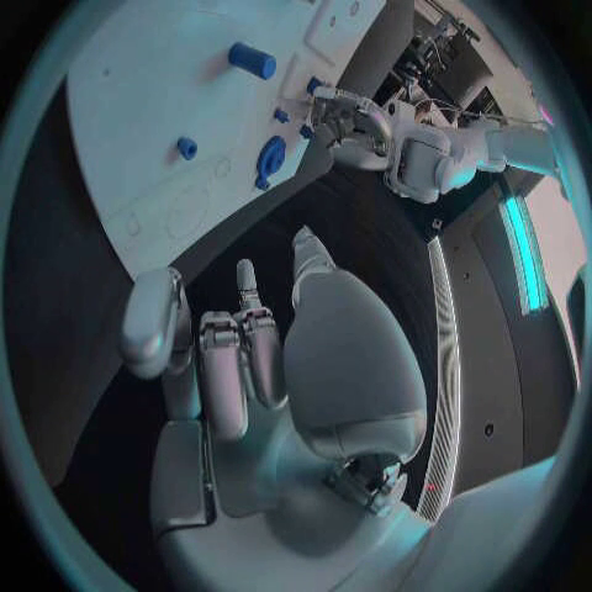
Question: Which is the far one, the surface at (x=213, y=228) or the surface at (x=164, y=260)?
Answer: surface at (x=213, y=228)

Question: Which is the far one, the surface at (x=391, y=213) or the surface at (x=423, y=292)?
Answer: surface at (x=391, y=213)

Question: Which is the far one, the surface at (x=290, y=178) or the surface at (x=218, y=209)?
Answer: surface at (x=290, y=178)

